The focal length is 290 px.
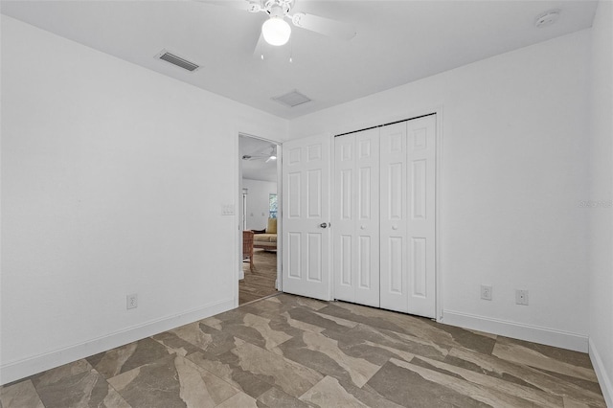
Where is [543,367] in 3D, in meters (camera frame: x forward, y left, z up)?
(2.02, -1.64, -1.13)

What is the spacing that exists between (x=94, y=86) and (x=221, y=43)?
3.65 ft

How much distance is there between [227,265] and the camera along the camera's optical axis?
11.0 feet

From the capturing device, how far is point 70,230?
7.36ft

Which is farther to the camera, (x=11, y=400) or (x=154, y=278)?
(x=154, y=278)

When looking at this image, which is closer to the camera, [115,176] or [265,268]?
[115,176]

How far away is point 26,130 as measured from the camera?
81.4 inches

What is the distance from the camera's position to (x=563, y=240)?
2.29 metres

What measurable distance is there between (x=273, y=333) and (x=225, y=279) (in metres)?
0.96

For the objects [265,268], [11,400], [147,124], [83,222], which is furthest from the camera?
[265,268]

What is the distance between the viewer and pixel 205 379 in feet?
6.33

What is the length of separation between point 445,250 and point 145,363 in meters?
2.74

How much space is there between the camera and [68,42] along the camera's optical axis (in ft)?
7.47

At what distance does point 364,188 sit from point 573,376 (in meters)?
2.30

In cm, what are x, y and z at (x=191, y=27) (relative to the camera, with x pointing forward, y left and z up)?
(215, 85, 130)

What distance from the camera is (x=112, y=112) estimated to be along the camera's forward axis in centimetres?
250

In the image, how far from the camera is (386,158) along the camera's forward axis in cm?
329

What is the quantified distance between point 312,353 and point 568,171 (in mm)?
2452

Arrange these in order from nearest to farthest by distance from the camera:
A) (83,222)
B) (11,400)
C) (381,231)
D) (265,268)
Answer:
(11,400)
(83,222)
(381,231)
(265,268)

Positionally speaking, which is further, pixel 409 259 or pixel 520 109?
pixel 409 259

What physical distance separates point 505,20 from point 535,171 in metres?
1.19

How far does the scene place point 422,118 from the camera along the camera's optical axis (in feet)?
10.00

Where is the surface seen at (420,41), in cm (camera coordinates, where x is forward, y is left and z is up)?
(236, -92, 131)
